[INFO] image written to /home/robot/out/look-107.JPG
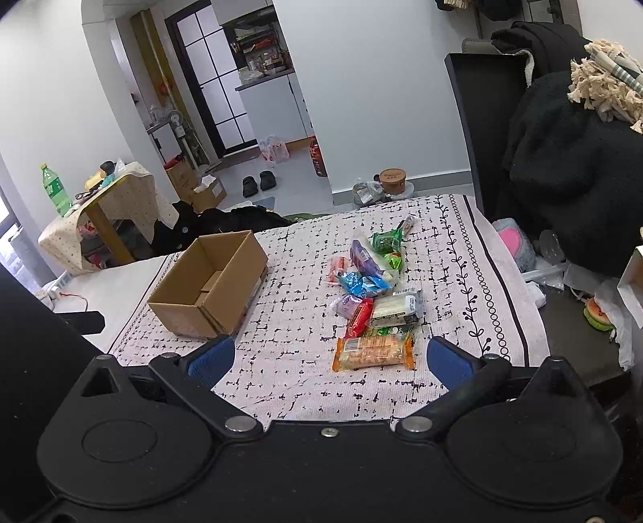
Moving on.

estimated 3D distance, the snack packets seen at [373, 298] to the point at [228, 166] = 293.1 centimetres
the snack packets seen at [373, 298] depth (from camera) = 44.0 centimetres
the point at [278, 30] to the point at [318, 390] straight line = 317.4 centimetres
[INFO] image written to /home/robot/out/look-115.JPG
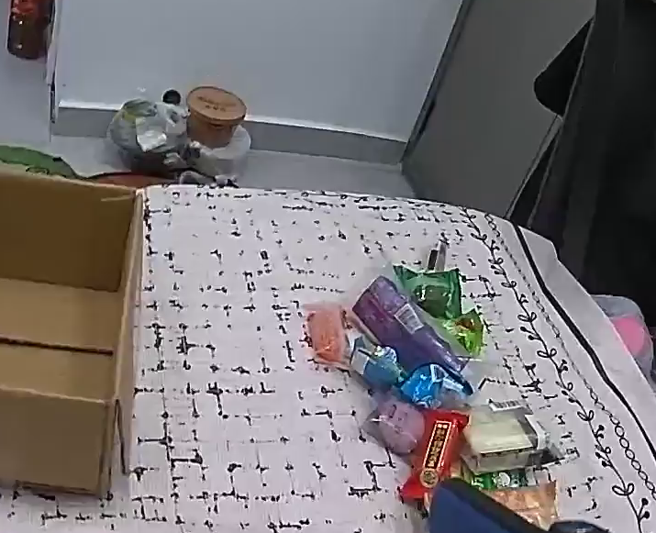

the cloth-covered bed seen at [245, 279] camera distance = 57.0 centimetres
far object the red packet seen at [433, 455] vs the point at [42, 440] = The red packet seen at [433, 455]
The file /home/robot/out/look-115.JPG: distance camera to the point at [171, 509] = 38.9 centimetres
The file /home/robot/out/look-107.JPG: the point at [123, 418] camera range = 4.9 centimetres
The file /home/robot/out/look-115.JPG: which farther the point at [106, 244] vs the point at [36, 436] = The point at [106, 244]
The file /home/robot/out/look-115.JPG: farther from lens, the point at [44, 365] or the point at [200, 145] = The point at [200, 145]
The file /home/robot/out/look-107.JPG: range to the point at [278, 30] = 227.9 centimetres
